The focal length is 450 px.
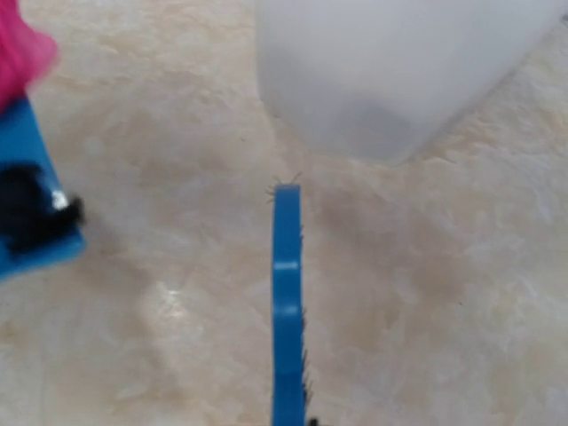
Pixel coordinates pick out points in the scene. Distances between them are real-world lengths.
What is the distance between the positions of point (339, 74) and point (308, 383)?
172mm

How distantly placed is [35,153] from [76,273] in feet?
0.51

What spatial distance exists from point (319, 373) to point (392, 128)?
0.496 ft

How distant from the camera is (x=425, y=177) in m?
0.32

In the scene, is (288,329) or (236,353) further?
(236,353)

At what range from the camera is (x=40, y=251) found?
0.11 metres

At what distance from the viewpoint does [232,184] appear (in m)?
0.30

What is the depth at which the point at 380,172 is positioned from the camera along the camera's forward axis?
0.31 metres

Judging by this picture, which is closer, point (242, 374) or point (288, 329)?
point (288, 329)

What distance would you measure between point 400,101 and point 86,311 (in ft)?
0.71

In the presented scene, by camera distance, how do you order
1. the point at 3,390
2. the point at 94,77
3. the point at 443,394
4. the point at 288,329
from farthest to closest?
the point at 94,77 > the point at 443,394 > the point at 3,390 > the point at 288,329

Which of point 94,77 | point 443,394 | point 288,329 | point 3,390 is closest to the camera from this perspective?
point 288,329

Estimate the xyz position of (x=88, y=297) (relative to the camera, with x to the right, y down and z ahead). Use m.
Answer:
(-0.113, 0.050, 0.253)

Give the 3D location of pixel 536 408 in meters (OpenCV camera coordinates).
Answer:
(0.164, 0.125, 0.252)

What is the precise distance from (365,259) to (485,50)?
14.4 cm

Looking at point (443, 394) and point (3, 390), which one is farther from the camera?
point (443, 394)

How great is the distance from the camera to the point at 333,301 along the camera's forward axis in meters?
0.27

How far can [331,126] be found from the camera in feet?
0.92

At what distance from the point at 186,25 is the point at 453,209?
257mm

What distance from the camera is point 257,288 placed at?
268mm

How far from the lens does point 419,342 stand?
0.26 meters

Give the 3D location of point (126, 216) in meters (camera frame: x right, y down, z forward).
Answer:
(-0.097, 0.002, 0.278)

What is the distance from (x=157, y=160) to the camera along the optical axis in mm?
298
